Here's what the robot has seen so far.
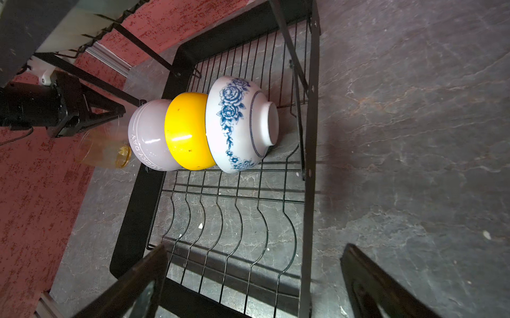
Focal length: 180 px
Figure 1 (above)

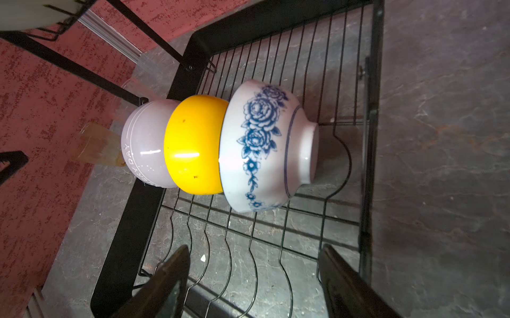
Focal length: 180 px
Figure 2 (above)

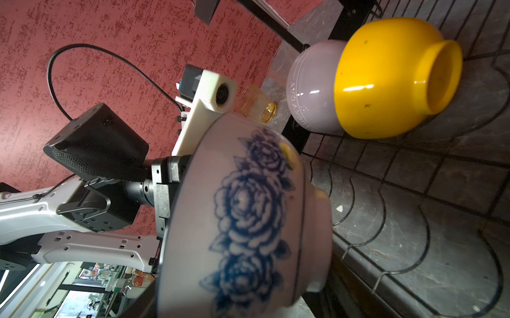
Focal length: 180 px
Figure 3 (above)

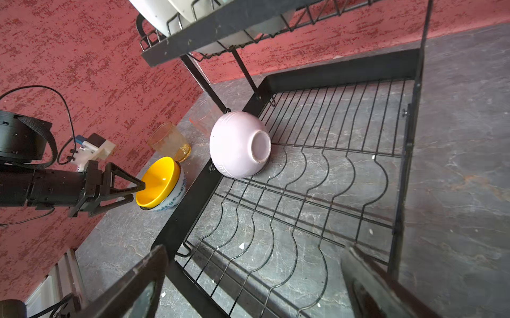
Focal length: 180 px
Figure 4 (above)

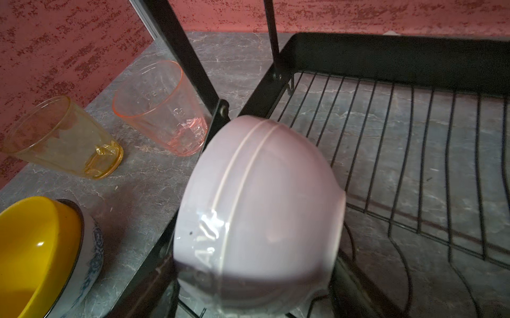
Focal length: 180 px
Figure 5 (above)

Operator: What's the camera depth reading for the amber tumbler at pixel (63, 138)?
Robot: Around 8.1 in
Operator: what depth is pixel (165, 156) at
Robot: Around 10.3 in
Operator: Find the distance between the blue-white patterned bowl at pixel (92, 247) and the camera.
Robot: Around 6.6 in
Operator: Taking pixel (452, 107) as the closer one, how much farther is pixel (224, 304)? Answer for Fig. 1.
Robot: Around 2.1 in
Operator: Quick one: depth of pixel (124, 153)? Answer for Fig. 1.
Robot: Around 18.7 in
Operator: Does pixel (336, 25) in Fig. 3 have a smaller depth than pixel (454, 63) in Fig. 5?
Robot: No
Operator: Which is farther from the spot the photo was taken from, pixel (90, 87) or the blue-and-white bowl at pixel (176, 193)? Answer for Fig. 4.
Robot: Pixel (90, 87)
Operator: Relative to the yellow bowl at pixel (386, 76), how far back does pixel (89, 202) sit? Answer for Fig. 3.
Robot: Around 2.7 in
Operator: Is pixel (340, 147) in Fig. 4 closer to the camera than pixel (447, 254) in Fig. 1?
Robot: No
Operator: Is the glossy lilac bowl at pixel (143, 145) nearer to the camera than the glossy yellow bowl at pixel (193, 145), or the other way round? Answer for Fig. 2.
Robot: The glossy yellow bowl
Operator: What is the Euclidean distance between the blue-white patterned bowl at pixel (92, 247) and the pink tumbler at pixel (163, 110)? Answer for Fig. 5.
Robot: Around 5.4 in
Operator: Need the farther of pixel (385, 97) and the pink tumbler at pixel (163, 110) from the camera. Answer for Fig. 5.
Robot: Pixel (385, 97)
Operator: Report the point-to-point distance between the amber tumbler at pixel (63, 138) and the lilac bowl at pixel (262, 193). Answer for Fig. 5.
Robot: Around 10.2 in
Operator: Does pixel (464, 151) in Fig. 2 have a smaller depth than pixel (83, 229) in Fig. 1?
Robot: Yes
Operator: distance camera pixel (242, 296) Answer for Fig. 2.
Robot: Around 8.0 in
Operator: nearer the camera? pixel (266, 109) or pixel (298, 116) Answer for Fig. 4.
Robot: Pixel (298, 116)
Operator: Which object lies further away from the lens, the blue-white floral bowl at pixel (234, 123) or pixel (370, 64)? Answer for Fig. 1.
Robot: Pixel (370, 64)
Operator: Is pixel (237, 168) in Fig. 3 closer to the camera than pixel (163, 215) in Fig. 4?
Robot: Yes
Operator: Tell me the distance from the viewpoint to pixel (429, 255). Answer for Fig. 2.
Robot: Around 5.6 in
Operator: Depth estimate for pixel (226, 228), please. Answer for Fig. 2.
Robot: Around 9.4 in
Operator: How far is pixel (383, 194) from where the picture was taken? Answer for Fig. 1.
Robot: Around 7.6 in
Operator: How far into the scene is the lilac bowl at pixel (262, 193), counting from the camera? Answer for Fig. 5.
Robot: Around 2.8 in
